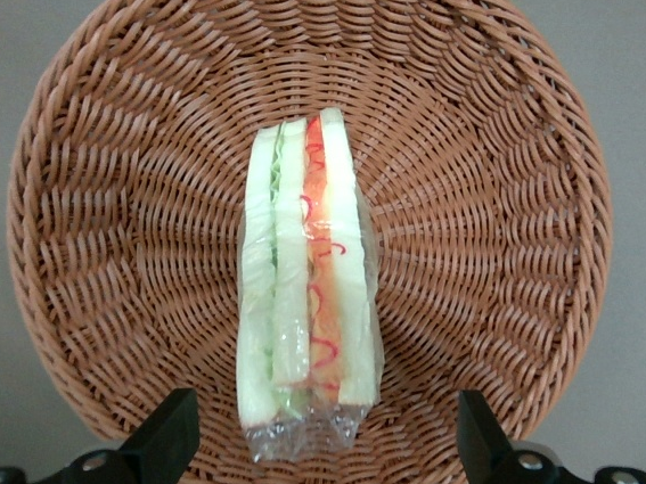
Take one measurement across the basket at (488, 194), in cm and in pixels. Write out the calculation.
Physical size ≈ 29.2 cm
Edge pixels: (8, 249), (610, 249)
Apparent size = 610 - 8 = 602 px
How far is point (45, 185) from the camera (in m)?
0.21
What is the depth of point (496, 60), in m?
0.21
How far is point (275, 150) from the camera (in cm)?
20.7
